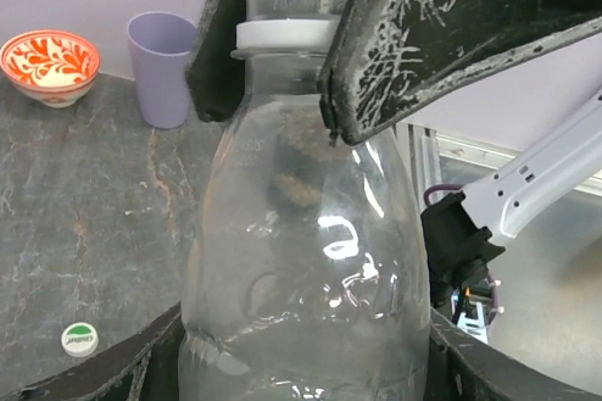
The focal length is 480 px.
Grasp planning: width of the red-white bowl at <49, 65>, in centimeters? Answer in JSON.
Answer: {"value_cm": 12.3}
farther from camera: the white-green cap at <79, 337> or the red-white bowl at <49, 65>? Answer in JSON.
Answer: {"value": "red-white bowl"}
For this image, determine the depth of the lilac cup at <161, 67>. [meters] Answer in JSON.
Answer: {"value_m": 0.561}
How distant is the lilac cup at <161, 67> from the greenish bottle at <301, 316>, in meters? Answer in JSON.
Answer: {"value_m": 0.551}
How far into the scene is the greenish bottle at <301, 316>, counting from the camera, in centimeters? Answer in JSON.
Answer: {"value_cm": 8.6}
